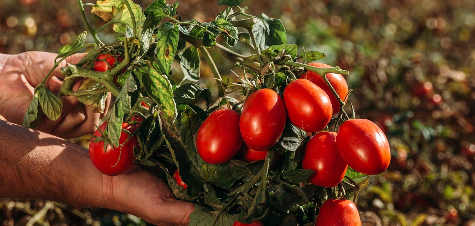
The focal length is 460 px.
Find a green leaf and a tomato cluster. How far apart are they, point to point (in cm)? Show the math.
Green leaf: at (166, 46), depth ~ 49.7 cm
Tomato cluster: at (303, 115), depth ~ 47.6 cm
Difference across the image ~ 16.4 cm
Depth difference = 49.7 - 47.6 = 2.1 cm
Straight-line distance = sqrt(difference across the image**2 + depth difference**2) = sqrt(16.4**2 + 2.1**2) = 16.5 cm
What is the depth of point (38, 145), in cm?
62.7
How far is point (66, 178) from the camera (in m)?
0.637
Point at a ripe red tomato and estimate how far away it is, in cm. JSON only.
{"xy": [262, 119], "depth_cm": 46.8}
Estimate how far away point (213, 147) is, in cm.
50.1
